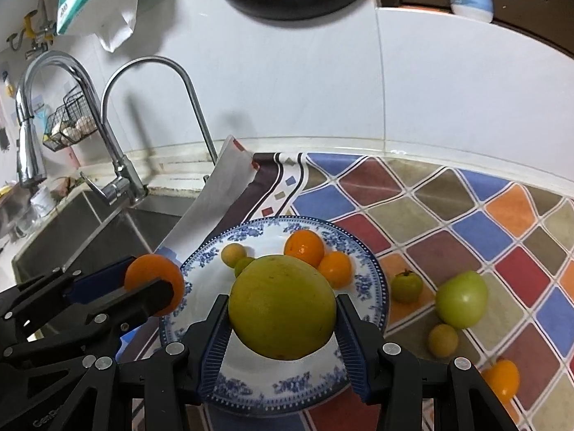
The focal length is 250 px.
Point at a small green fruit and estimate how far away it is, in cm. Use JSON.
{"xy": [407, 283], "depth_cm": 19.7}
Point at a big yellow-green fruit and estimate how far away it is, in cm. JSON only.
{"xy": [282, 304], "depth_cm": 9.9}
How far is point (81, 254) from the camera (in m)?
0.408
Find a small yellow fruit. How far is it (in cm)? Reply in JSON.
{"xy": [444, 339], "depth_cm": 15.3}
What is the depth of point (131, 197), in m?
0.497
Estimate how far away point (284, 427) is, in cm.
14.8
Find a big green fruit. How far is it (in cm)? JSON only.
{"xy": [462, 296], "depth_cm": 15.5}
